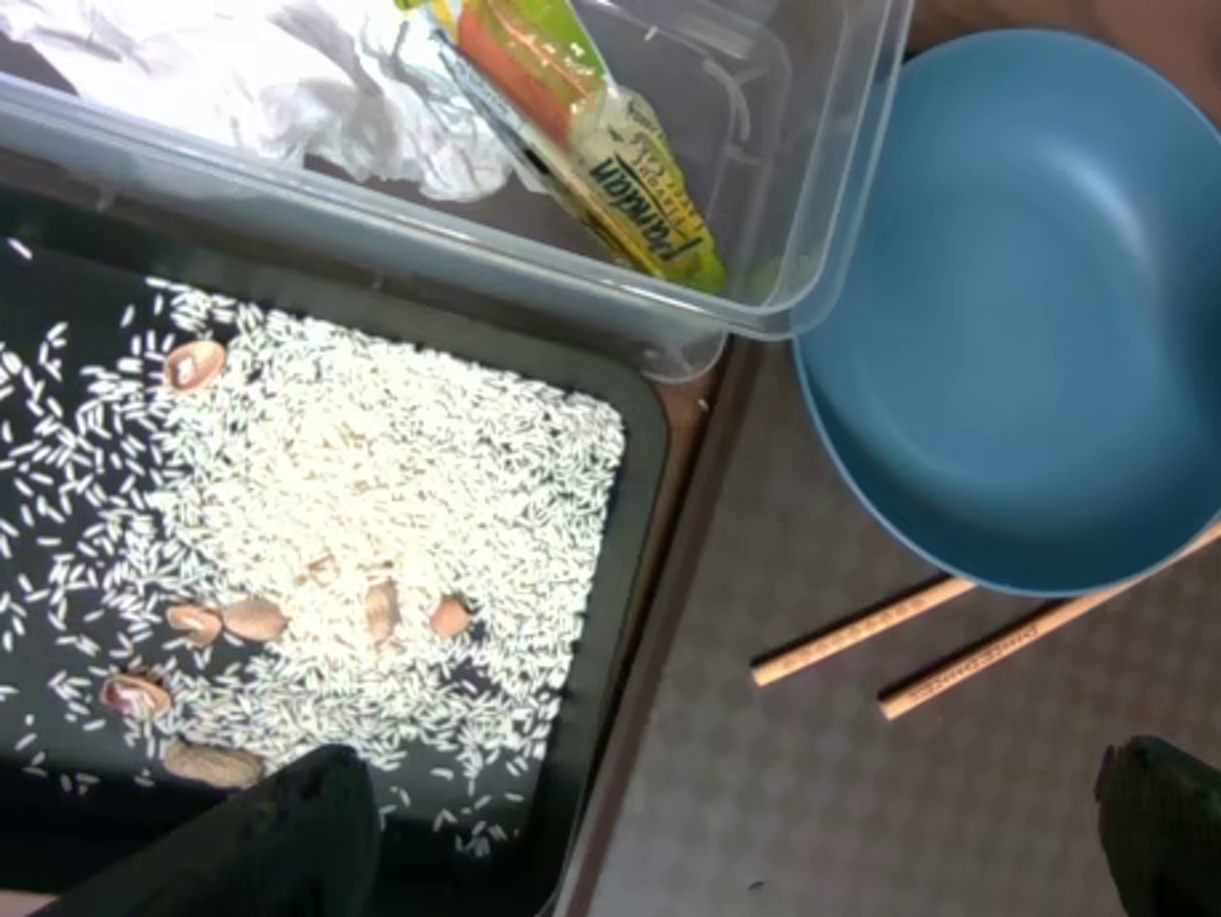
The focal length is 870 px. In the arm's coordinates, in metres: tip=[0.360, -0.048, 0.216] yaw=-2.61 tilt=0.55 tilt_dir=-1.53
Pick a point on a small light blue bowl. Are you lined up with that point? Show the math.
Small light blue bowl: at (1041, 355)
Spot straight below the gripper: (553, 591)
Offset right in the picture ≈ 0.196 m
Offset up in the picture ≈ 0.093 m
Picture right, in the arm's axes = (cos(yaw), sin(yaw)) = (cos(-2.61), sin(-2.61)) = (-0.862, -0.507)
Picture up, in the arm's axes = (-sin(yaw), cos(yaw)) = (0.507, -0.862)
Move = offset right * picture right + offset up * picture up = 0.196 * (-0.862, -0.507) + 0.093 * (0.507, -0.862) = (-0.122, -0.180) m
Goal = tip + move = (0.360, -0.048) + (-0.122, -0.180) = (0.238, -0.228) m
Distance to move = sqrt((-0.122)^2 + (-0.180)^2) = 0.217 m
Lined up (within 0.02 m)? 0.217 >= 0.02, so no
